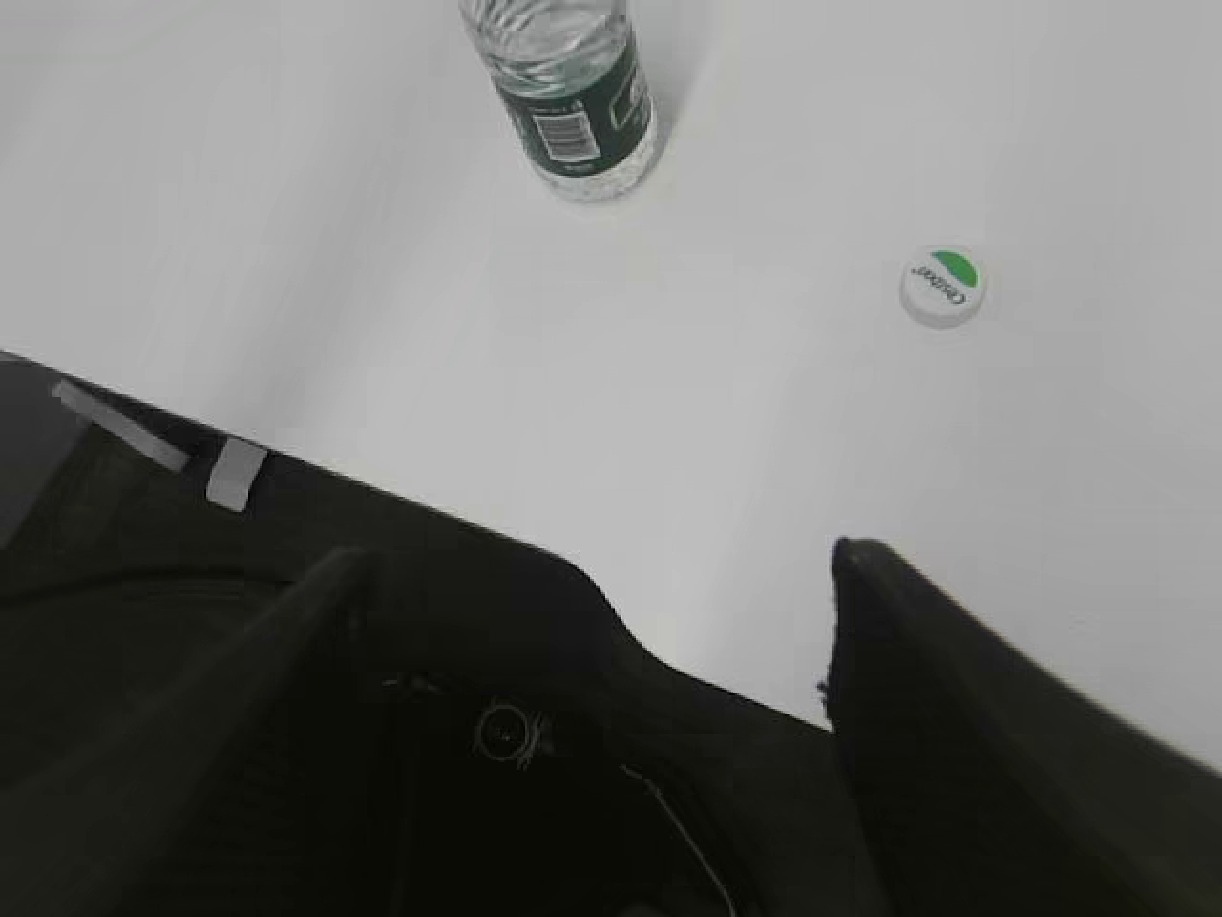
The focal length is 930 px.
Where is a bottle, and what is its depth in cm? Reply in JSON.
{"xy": [562, 62], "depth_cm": 33.1}
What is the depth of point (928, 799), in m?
0.089
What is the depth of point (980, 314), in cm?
37.1
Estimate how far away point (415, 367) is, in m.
0.407
